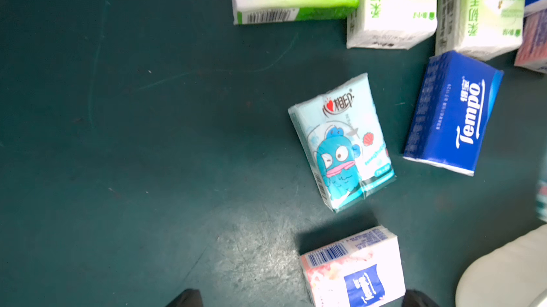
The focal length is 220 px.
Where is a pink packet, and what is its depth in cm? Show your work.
Location: (351, 278)
Opposite edges: (309, 294), (400, 259)
Size in pixels = √((400 - 309)² + (294 - 259)²) = 97 px
True size ≈ 7.3 cm
Depth = focal length × true size / size in pixels = 220 × 7.3 / 97 = 16.6 cm
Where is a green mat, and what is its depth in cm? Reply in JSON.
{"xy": [128, 160], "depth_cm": 13.8}
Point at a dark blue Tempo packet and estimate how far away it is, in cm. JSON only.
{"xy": [453, 112], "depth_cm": 15.3}
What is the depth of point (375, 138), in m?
0.14
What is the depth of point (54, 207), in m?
0.13
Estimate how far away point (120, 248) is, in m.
0.15
